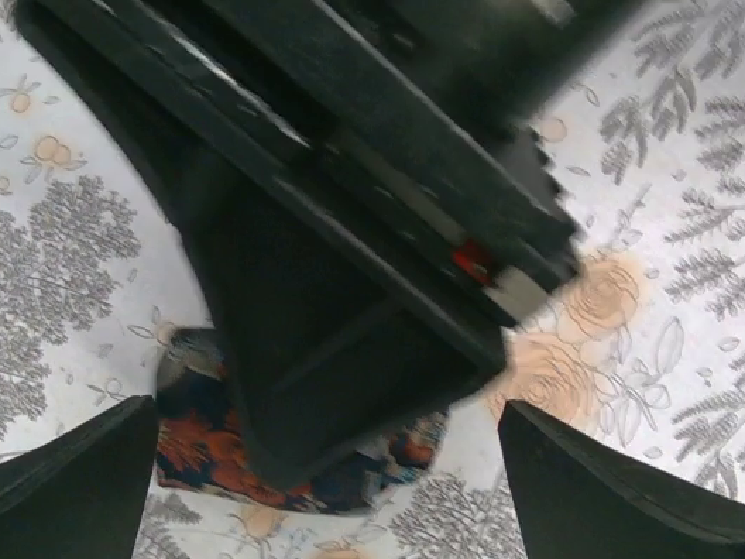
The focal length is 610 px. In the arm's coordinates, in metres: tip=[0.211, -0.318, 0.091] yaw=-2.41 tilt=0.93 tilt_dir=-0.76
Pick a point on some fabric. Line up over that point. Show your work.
Fabric: at (202, 453)
Where the gripper would land: (331, 410)
Gap right in the image ≈ -0.035 m
Gap up in the image ≈ -0.013 m
Image right, in the arm's axes = (cos(yaw), sin(yaw)) = (cos(-2.41), sin(-2.41)) = (-0.744, -0.668)
Image up, in the arm's axes = (-sin(yaw), cos(yaw)) = (0.668, -0.744)
Move = gap right × image right + gap up × image up = -0.035 × (-0.744, -0.668) + (-0.013) × (0.668, -0.744) = (0.017, 0.033) m
Target = tip + move = (0.211, -0.318) + (0.017, 0.033) = (0.228, -0.285) m
Distance to move = √(0.017² + 0.033²) = 0.037 m
Lined up before the move (within 0.02 m)? 0.037 ≥ 0.02, so no
